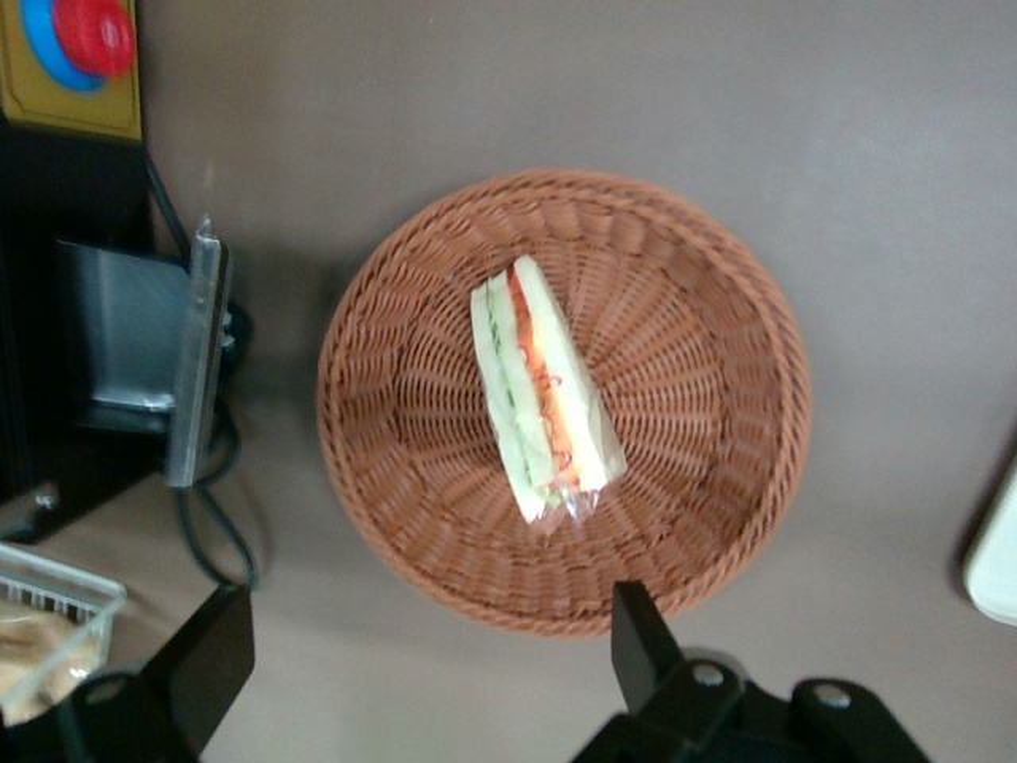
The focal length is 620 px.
Input: Judging by the photo, is the basket located at [684, 326] more to the left or more to the right than the red button?
A. right
B. left
Output: A
Input: Is the gripper opening of 10 cm wide enough to fit around the basket located at [684, 326]?
A. Yes
B. No
Output: B
Input: In the photo, compared with the basket located at [684, 326], is the red button down or up?
A. up
B. down
Output: A
